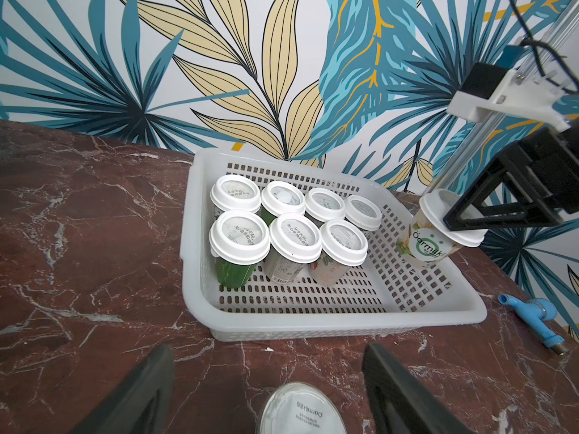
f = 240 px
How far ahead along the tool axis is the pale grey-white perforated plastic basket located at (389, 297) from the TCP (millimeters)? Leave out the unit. 228
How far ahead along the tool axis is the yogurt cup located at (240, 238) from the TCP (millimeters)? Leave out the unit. 181
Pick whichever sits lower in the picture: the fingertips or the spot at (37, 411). The spot at (37, 411).
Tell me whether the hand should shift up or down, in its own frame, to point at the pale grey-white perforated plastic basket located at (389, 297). down
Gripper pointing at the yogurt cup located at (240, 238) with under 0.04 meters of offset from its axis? No.
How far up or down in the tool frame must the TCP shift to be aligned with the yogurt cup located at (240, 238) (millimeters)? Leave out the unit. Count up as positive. -63
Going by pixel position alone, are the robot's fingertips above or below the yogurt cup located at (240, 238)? Below.
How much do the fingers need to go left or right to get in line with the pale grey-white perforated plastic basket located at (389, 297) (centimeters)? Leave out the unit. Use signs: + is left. -19.4
